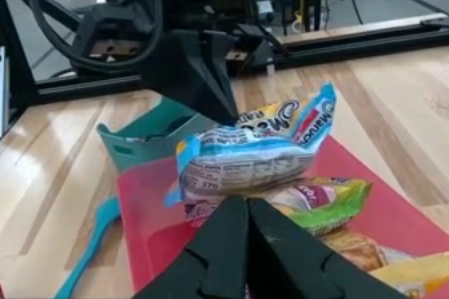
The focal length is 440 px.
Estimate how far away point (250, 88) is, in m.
0.663
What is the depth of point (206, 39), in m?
0.354
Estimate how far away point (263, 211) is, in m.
0.095
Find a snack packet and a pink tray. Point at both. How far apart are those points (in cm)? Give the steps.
Snack packet: at (249, 156), depth ≈ 29.4 cm
Pink tray: at (390, 220), depth ≈ 28.1 cm
Offset in the image plane ≈ 9.9 cm
Depth offset = 29.4 − 28.1 = 1.3 cm
Distance = √(offset in the image plane² + depth offset²) = √(9.9² + 1.3²) = 10.0 cm
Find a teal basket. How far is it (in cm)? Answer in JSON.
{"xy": [144, 140], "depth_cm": 44.2}
